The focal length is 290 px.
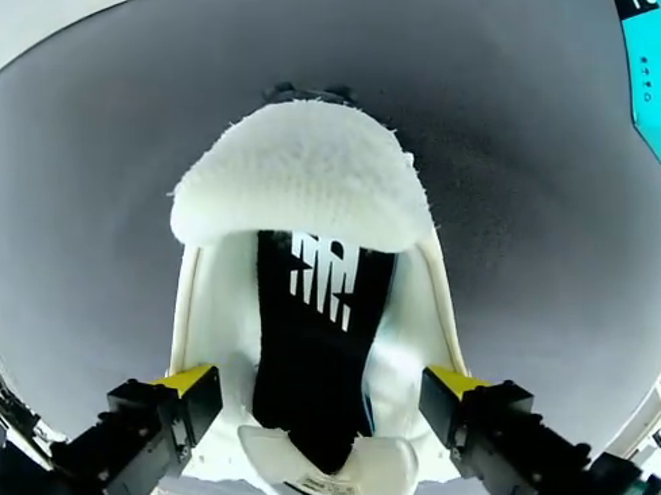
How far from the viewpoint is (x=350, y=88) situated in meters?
0.13

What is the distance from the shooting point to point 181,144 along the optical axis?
14.1cm

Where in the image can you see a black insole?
[315,326]

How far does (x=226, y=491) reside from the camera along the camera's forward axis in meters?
0.28

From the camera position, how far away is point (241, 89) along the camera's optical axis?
5.22 inches

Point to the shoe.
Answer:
(417, 326)

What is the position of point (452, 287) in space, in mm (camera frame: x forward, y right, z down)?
(169, 78, 25)

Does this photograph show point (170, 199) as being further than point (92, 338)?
No

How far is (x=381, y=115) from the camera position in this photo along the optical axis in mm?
138

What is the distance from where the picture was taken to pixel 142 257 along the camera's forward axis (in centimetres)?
16.3

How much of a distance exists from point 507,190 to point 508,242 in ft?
0.11

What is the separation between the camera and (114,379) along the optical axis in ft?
0.68

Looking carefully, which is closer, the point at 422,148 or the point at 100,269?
the point at 422,148

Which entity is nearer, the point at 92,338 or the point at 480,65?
the point at 480,65

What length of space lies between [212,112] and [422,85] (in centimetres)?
11.5

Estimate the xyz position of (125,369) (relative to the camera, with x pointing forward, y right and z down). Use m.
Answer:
(0.200, -0.196, 0.113)

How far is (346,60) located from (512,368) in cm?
26.1

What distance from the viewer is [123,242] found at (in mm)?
160

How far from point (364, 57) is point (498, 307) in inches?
7.14
